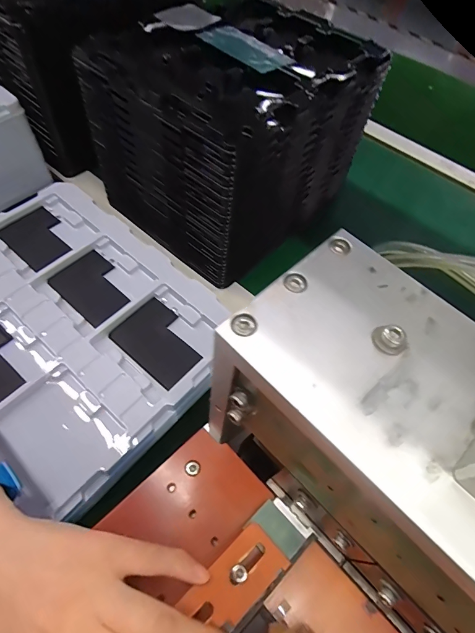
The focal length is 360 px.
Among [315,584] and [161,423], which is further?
[161,423]

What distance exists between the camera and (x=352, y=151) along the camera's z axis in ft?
1.615

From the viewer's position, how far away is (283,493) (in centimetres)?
22.2

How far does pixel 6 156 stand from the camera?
452 mm

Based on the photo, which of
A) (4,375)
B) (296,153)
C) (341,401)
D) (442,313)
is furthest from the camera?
(296,153)

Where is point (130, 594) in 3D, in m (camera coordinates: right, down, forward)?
(-0.051, 0.134, 0.170)

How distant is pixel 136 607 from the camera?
16.7 cm

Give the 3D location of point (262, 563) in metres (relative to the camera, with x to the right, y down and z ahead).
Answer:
(0.014, 0.137, 0.198)

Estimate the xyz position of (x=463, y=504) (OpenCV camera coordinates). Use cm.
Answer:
(6.8, 5.7, 10.9)

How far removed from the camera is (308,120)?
1.163ft

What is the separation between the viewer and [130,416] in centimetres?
31.6

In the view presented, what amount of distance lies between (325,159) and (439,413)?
398 mm

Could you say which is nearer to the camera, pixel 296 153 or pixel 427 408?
pixel 427 408

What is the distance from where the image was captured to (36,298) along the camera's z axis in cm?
37.2

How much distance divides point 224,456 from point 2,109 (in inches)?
18.54

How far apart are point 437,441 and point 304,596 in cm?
14.5

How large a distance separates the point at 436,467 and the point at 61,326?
0.344 metres

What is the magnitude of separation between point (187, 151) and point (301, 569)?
32.9cm

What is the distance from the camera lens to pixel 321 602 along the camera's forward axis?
200 millimetres

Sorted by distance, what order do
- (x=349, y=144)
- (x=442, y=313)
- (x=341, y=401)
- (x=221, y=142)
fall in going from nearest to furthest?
(x=341, y=401)
(x=442, y=313)
(x=221, y=142)
(x=349, y=144)

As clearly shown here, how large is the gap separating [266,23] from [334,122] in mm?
148

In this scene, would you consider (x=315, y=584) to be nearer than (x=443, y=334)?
No

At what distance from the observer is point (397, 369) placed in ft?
0.428
